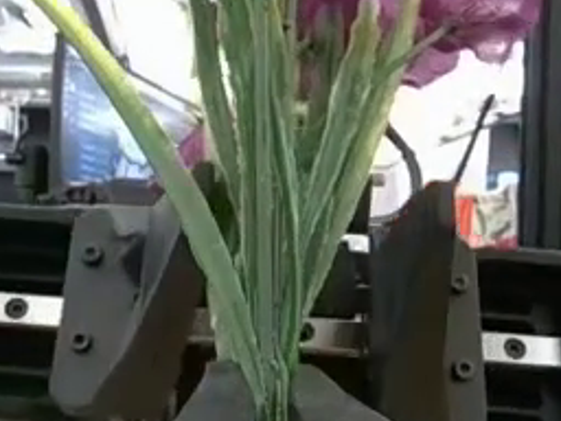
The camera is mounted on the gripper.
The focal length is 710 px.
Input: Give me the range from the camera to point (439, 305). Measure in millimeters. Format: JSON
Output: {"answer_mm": 152}
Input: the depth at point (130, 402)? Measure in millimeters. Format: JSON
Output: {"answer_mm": 162}
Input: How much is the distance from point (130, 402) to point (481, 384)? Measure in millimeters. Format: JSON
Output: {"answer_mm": 89}
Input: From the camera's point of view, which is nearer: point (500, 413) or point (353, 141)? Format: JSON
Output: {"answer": "point (353, 141)"}
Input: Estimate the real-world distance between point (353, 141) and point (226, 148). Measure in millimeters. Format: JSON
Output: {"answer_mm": 21}
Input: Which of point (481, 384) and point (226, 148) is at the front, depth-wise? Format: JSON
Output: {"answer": "point (226, 148)"}
